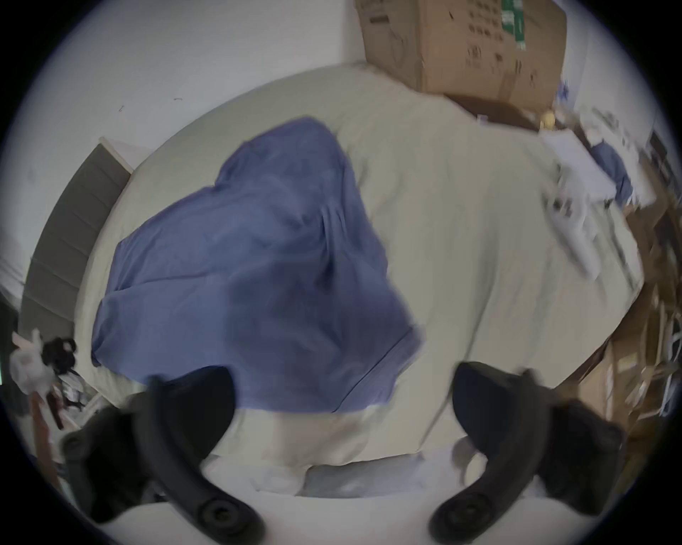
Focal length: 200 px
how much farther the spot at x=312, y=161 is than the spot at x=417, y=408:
118 mm
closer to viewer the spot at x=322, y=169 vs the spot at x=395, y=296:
the spot at x=395, y=296
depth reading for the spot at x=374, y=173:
238 mm
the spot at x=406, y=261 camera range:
189 mm
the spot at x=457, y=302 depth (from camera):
166 mm
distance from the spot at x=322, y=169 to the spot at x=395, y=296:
188 mm
